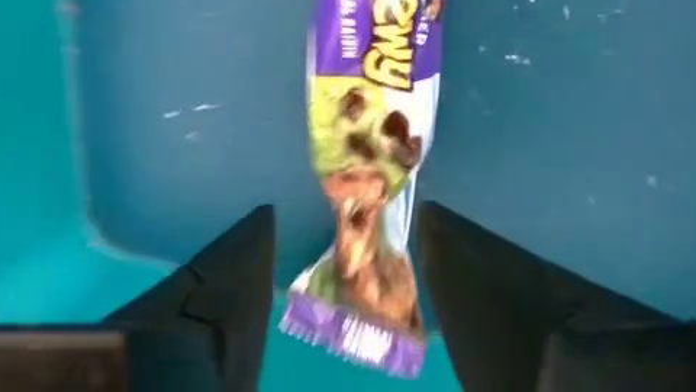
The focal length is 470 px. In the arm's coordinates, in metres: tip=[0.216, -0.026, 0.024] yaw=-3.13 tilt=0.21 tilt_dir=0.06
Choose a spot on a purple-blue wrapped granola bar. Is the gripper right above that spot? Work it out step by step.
Purple-blue wrapped granola bar: pixel (367, 87)
Spot straight below the gripper: (345, 209)
Error right in the picture ≈ 0.004 m
Error up in the picture ≈ 0.030 m
Picture right, in the arm's axes = (cos(yaw), sin(yaw)) = (cos(-3.13), sin(-3.13)) = (-1.000, -0.012)
Picture up, in the arm's axes = (-sin(yaw), cos(yaw)) = (0.012, -1.000)
Move = error right × picture right + error up × picture up = 0.004 × (-1.000, -0.012) + 0.030 × (0.012, -1.000) = (-0.004, -0.030) m
New position = tip + move = (0.216, -0.026) + (-0.004, -0.030) = (0.212, -0.056) m
Distance to move = √((-0.004)² + (-0.030)²) = 0.030 m
Lined up (within 0.02 m)? 0.030 ≥ 0.02, so no
